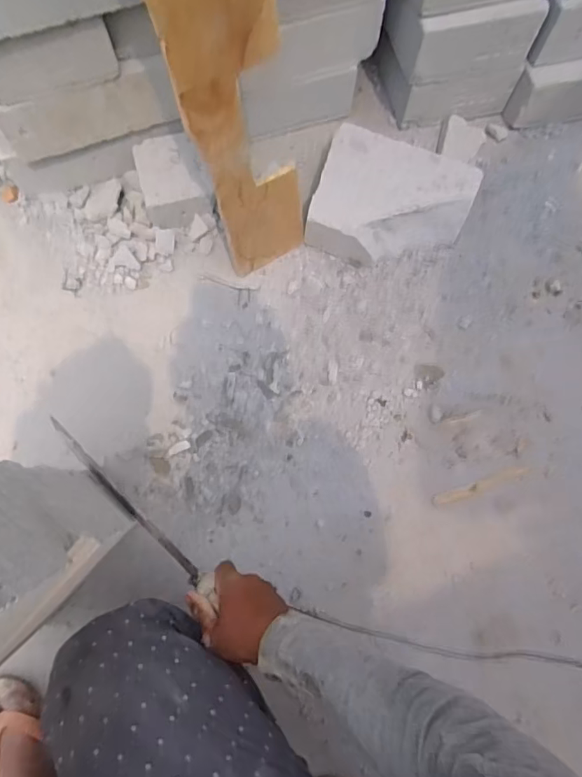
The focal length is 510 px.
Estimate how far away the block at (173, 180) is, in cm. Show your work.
Edges: (160, 136), (184, 226)
Actual size ≈ 15.6 cm
Apparent size = √((184 - 160)² + (226 - 136)²) = 93 px
Distance from the camera = focal length · actual size / apparent size = 510 · 15.6 / 93 = 85.5 cm
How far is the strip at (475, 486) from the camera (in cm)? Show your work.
Edges: (433, 503), (527, 469)
Actual size ≈ 14.9 cm
Apparent size = √((527 - 433)² + (503 - 469)²) = 100 px
Distance from the camera = focal length · actual size / apparent size = 510 · 14.9 / 100 = 76.0 cm
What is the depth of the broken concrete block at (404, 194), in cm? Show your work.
Edges: (319, 178), (462, 227)
Actual size ≈ 25.0 cm
Apparent size = √((462 - 319)² + (227 - 178)²) = 151 px
Distance from the camera = focal length · actual size / apparent size = 510 · 25.0 / 151 = 84.4 cm
